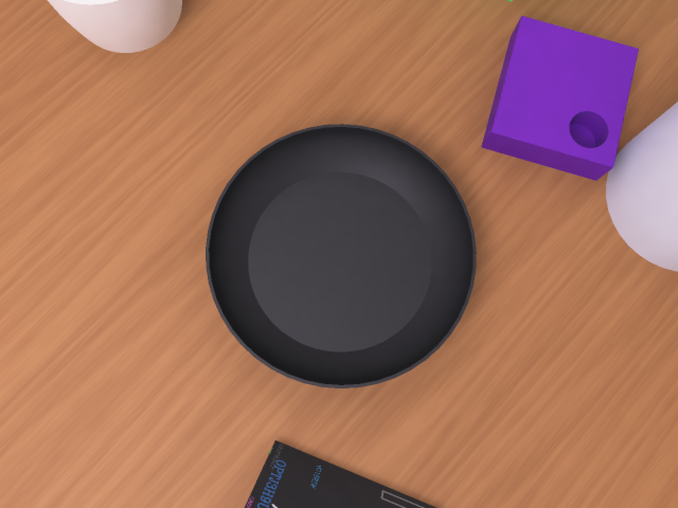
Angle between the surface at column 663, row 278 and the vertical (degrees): 90
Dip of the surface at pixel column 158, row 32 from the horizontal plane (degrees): 79
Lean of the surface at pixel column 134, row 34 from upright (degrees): 8
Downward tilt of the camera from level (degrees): 77
